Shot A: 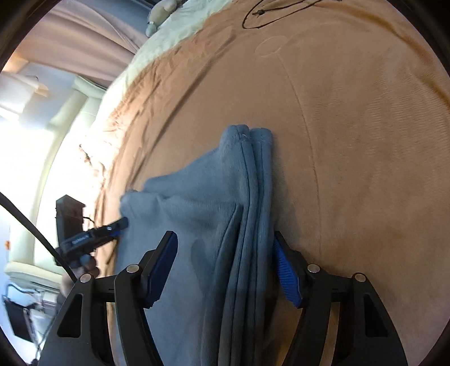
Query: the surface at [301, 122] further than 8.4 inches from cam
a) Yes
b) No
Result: b) No
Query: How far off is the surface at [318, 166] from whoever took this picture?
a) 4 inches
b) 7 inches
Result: a) 4 inches
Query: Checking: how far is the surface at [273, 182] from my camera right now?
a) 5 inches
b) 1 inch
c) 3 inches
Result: a) 5 inches
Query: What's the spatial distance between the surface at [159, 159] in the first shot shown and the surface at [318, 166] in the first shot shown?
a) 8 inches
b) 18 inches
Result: a) 8 inches
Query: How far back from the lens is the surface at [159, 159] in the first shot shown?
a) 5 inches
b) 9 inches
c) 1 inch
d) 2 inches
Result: b) 9 inches
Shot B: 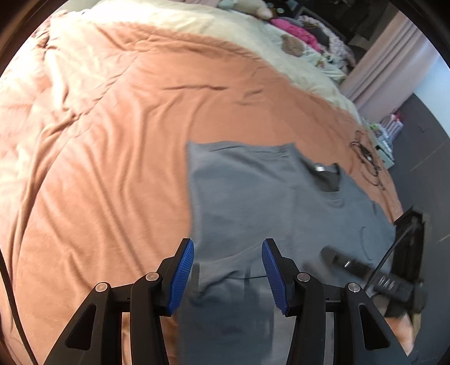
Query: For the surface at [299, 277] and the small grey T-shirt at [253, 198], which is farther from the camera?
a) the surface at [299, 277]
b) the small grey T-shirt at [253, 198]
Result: b) the small grey T-shirt at [253, 198]
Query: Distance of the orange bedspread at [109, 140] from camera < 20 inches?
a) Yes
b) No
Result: a) Yes
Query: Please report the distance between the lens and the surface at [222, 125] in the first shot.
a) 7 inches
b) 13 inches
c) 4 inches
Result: a) 7 inches
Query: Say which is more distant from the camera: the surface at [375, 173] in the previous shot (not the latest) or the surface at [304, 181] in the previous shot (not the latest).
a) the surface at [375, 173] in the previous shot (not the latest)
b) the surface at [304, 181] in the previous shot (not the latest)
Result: b) the surface at [304, 181] in the previous shot (not the latest)
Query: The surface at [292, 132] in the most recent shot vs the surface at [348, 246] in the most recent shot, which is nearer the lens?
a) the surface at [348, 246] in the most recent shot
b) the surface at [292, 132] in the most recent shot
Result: a) the surface at [348, 246] in the most recent shot
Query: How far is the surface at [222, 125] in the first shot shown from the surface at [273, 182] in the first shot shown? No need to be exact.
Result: 3 inches
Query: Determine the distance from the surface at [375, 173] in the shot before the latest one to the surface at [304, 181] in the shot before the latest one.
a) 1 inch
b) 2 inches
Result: b) 2 inches
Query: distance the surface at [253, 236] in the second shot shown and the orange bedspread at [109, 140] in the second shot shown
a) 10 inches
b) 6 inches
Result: a) 10 inches
